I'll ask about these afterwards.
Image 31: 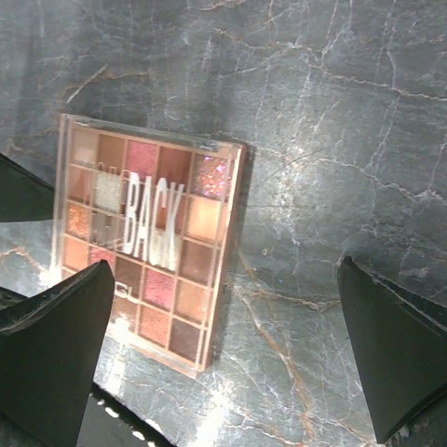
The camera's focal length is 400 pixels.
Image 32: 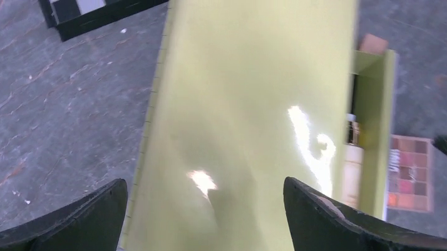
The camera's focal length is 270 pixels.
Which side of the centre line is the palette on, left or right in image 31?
left
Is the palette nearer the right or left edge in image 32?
right
